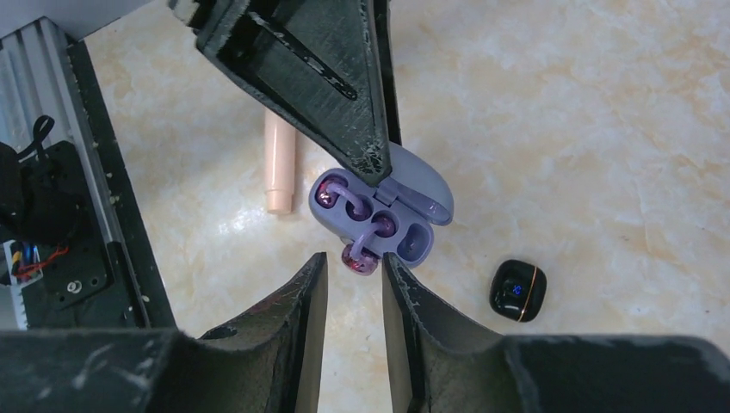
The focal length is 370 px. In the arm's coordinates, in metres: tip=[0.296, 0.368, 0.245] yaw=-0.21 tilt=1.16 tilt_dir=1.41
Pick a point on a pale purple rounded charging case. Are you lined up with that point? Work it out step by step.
Pale purple rounded charging case: pixel (411, 195)
Where the gripper would land, going straight down: (361, 268)
Gap right in the picture ≈ 0.023 m
Gap up in the picture ≈ 0.030 m
Picture right, in the arm's axes = (cos(yaw), sin(yaw)) = (cos(-0.21), sin(-0.21)) = (0.978, -0.208)
Picture up, in the arm's axes = (-sin(yaw), cos(yaw)) = (0.208, 0.978)
Move = gap right × picture right + gap up × picture up = 0.023 × (0.978, -0.208) + 0.030 × (0.208, 0.978) = (0.029, 0.025) m
Goal = tip + move = (0.296, 0.368) + (0.029, 0.025) = (0.325, 0.393) m
Length of the move = √(0.029² + 0.025²) = 0.038 m
Lined up (within 0.02 m)? 0.038 ≥ 0.02, so no
